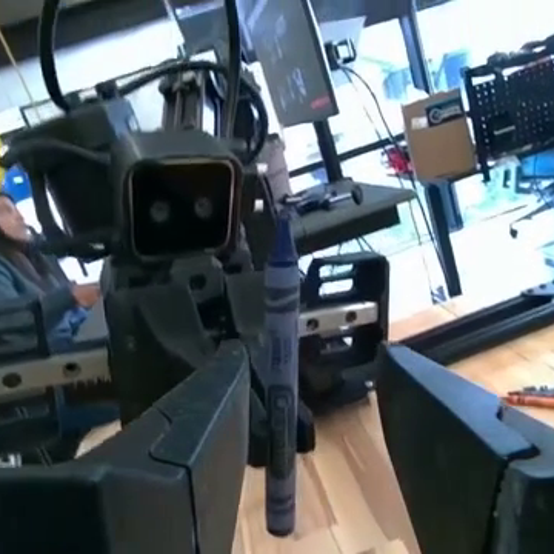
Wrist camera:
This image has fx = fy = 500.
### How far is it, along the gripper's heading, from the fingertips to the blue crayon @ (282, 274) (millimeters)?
15 mm.

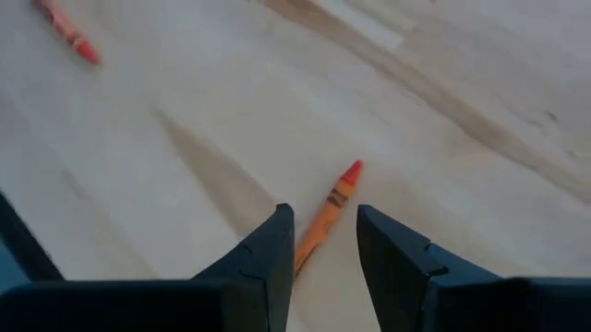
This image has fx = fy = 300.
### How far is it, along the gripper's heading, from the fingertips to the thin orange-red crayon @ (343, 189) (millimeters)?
39 mm.

